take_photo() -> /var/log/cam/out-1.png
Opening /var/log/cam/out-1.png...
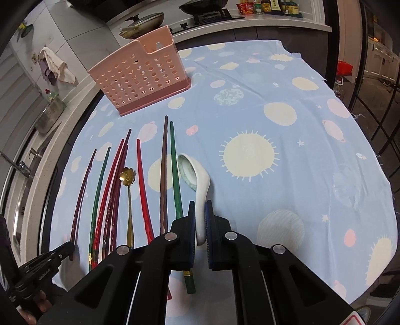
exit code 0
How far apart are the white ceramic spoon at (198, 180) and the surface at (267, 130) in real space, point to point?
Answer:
0.117 m
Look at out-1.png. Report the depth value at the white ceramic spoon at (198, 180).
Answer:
0.143 m
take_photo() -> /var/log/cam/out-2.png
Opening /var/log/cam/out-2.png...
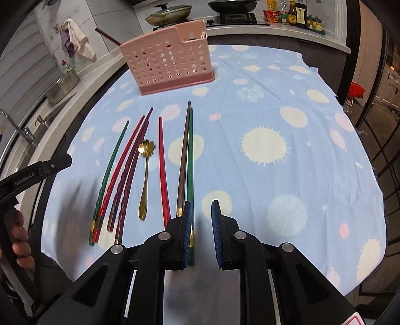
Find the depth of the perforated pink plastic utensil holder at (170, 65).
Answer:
0.270 m
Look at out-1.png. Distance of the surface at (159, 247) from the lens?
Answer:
0.069 m
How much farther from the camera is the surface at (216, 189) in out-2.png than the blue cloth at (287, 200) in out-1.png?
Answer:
0.039 m
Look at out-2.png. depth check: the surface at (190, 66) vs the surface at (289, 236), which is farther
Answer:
the surface at (190, 66)
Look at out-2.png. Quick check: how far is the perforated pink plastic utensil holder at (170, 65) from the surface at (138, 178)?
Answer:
0.242 m
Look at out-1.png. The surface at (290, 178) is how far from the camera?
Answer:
0.146 m
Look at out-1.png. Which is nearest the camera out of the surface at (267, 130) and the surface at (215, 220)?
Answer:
the surface at (215, 220)
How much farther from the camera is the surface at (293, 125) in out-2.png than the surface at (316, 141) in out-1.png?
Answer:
0.047 m
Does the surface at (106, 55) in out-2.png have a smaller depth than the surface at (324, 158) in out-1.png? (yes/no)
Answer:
no
